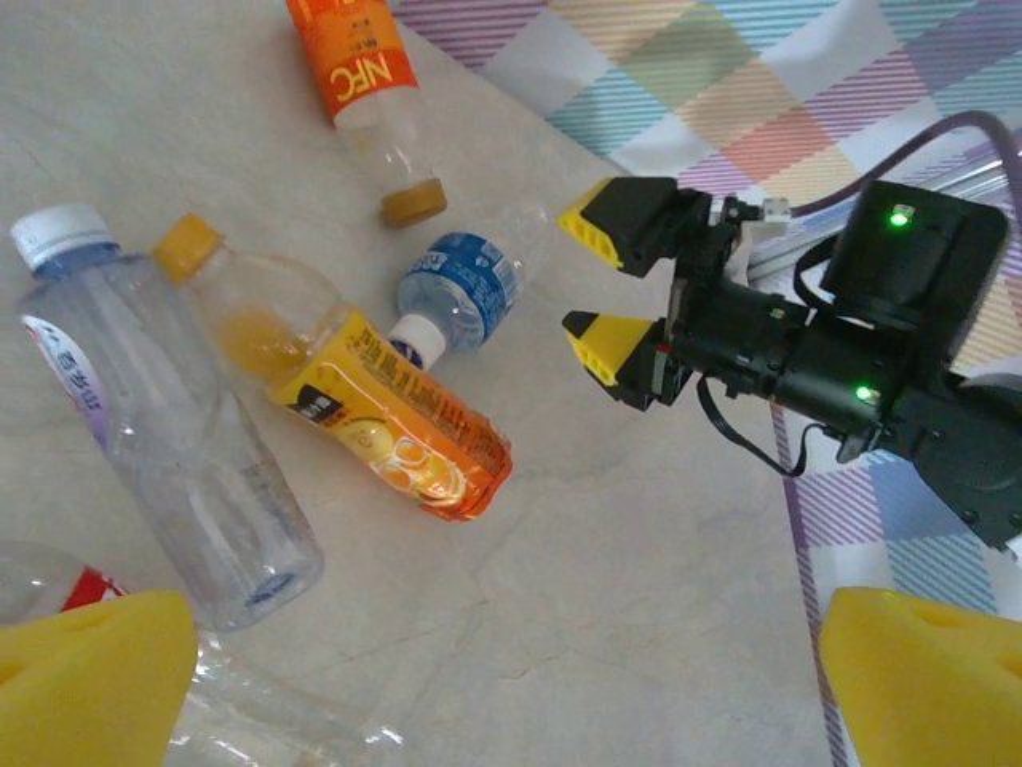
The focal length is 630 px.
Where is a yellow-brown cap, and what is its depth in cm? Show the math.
Location: (194, 240)
Opposite edges: (166, 269), (208, 223)
Size in the image = sqrt((208 - 166)^2 + (269 - 223)^2) = 62 px
Real size ≈ 2.8 cm
Distance from the camera = focal length * real size / size in the image = 630 * 2.8 / 62 = 28.5 cm
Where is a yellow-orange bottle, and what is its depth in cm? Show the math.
Location: (281, 323)
Opposite edges: (172, 228), (487, 504)
Size in the image = sqrt((487 - 172)^2 + (504 - 228)^2) = 419 px
Real size ≈ 19.9 cm
Distance from the camera = focal length * real size / size in the image = 630 * 19.9 / 419 = 29.9 cm
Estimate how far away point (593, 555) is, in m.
0.470
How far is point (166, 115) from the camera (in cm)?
32.7
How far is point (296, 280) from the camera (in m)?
0.295
